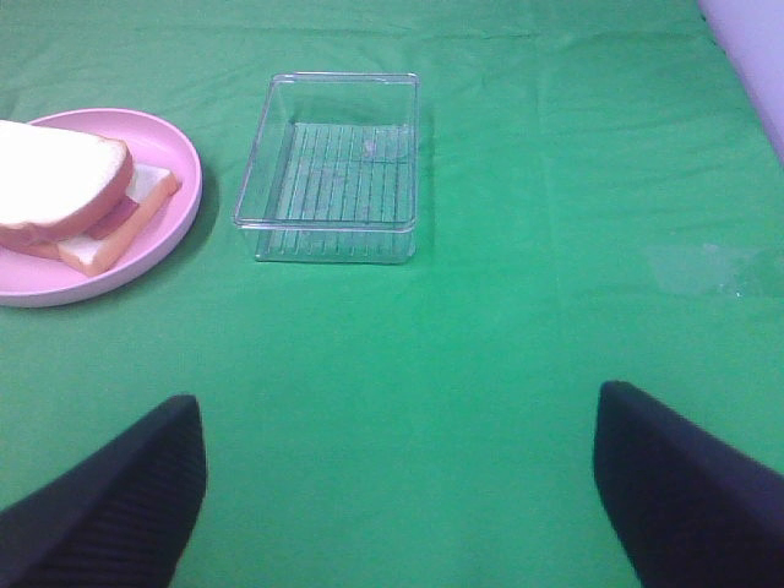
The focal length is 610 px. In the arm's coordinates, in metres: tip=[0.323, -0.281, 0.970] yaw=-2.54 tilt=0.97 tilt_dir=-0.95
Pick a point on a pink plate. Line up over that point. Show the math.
Pink plate: pixel (31, 281)
Going straight down, the gripper lands: below the picture
Gap right in the picture ≈ -0.260 m
Gap up in the picture ≈ 0.210 m
Picture right, in the arm's axes = (cos(yaw), sin(yaw)) = (cos(-2.54), sin(-2.54)) = (-0.824, -0.566)
Picture up, in the arm's axes = (-sin(yaw), cos(yaw)) = (0.566, -0.824)
Move = gap right × picture right + gap up × picture up = -0.260 × (-0.824, -0.566) + 0.210 × (0.566, -0.824) = (0.333, -0.026) m
Goal = tip + move = (0.323, -0.281) + (0.333, -0.026) = (0.656, -0.307) m
Distance to move = √(0.333² + (-0.026)²) = 0.334 m
Lined up before moving (within 0.02 m)? 0.334 ≥ 0.02, so no
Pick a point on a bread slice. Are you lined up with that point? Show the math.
Bread slice: pixel (64, 178)
Going straight down, the gripper lands: below the picture
Gap right in the picture ≈ -0.236 m
Gap up in the picture ≈ 0.273 m
Picture right, in the arm's axes = (cos(yaw), sin(yaw)) = (cos(-2.54), sin(-2.54)) = (-0.824, -0.566)
Picture up, in the arm's axes = (-sin(yaw), cos(yaw)) = (0.566, -0.824)
Move = gap right × picture right + gap up × picture up = -0.236 × (-0.824, -0.566) + 0.273 × (0.566, -0.824) = (0.349, -0.091) m
Goal = tip + move = (0.323, -0.281) + (0.349, -0.091) = (0.672, -0.372) m
Distance to move = √(0.349² + (-0.091)²) = 0.361 m
Lined up (within 0.02 m)? 0.361 ≥ 0.02, so no
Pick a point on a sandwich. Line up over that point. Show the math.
Sandwich: pixel (77, 199)
Going straight down, the gripper lands: below the picture
Gap right in the picture ≈ -0.219 m
Gap up in the picture ≈ 0.250 m
Picture right, in the arm's axes = (cos(yaw), sin(yaw)) = (cos(-2.54), sin(-2.54)) = (-0.824, -0.566)
Picture up, in the arm's axes = (-sin(yaw), cos(yaw)) = (0.566, -0.824)
Move = gap right × picture right + gap up × picture up = -0.219 × (-0.824, -0.566) + 0.250 × (0.566, -0.824) = (0.322, -0.082) m
Goal = tip + move = (0.323, -0.281) + (0.322, -0.082) = (0.645, -0.363) m
Distance to move = √(0.322² + (-0.082)²) = 0.332 m
Lined up before moving (within 0.02 m)? 0.332 ≥ 0.02, so no
